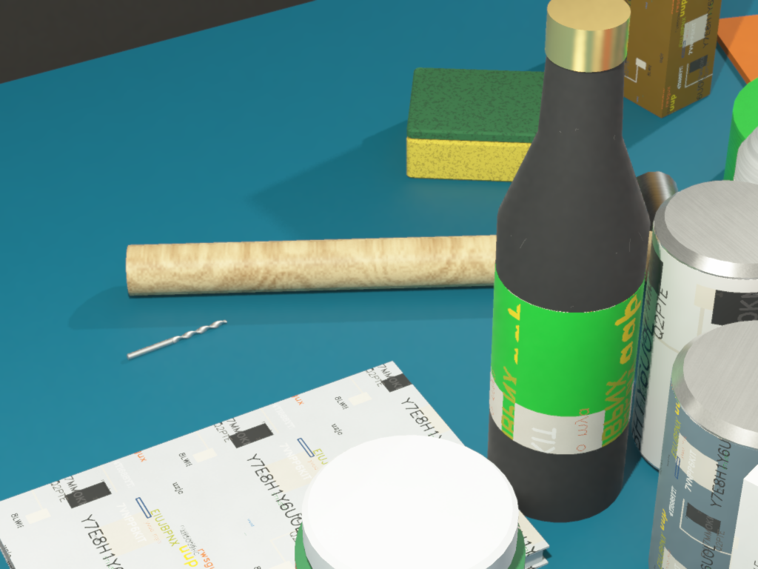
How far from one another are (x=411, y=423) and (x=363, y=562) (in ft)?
0.76

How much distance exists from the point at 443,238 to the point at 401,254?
0.079 ft

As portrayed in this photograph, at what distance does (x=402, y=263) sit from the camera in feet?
2.85

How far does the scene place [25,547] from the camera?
2.408 ft

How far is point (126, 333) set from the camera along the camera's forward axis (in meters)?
0.86

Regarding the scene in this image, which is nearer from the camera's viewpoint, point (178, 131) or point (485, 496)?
point (485, 496)

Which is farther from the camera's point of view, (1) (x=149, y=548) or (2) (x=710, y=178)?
(2) (x=710, y=178)

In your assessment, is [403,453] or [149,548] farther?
[149,548]

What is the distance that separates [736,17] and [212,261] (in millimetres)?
405

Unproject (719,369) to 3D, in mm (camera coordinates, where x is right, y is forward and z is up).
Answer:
(128, 668, -32)

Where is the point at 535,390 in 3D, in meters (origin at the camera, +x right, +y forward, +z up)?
(0.063, 0.716, -0.043)

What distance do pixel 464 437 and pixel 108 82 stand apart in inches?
14.43

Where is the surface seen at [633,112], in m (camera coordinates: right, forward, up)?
(0.146, 1.015, 0.099)

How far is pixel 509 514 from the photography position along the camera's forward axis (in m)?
0.58

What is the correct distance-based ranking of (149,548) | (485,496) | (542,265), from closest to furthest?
(485,496)
(542,265)
(149,548)

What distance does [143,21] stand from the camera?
1.17 meters

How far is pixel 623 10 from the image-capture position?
0.64 m

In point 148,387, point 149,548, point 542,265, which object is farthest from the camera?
point 148,387

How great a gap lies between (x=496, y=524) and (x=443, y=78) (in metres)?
0.45

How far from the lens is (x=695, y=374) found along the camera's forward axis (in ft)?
2.18

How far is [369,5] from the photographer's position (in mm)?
1116

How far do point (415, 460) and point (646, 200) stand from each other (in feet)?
1.13

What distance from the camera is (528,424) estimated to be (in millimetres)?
729
